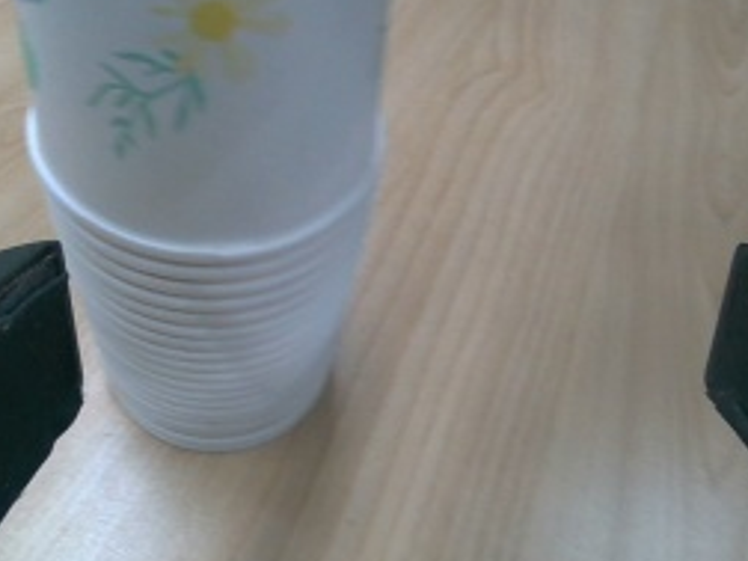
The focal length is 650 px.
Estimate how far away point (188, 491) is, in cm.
18.5
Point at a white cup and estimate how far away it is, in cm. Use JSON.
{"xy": [209, 63], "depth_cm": 8.9}
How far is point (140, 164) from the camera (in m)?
0.10
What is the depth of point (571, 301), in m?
0.25
